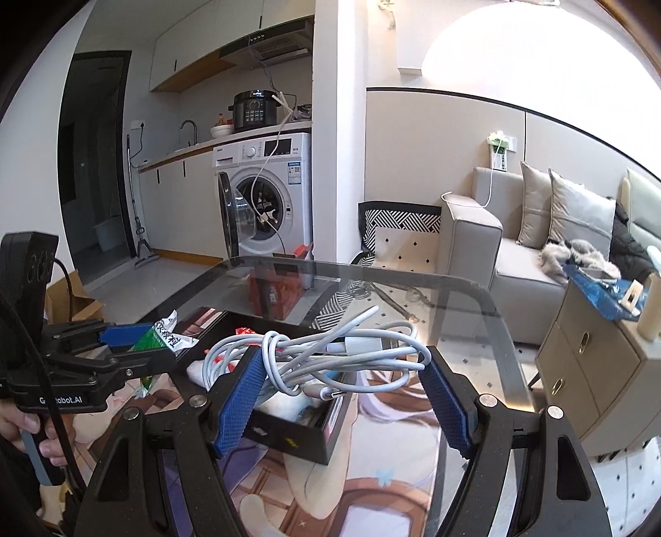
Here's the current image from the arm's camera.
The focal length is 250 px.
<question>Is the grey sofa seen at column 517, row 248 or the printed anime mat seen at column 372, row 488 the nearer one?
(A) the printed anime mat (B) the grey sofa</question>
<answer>A</answer>
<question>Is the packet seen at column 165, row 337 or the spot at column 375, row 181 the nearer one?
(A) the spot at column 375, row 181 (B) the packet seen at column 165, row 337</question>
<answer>B</answer>
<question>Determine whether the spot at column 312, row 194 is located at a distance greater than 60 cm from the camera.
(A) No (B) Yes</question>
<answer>B</answer>
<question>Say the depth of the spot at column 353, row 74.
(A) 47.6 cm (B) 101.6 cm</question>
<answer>B</answer>
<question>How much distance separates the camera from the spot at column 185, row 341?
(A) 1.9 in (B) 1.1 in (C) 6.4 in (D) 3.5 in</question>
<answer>C</answer>
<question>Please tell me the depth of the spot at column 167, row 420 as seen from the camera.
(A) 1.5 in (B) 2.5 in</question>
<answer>B</answer>
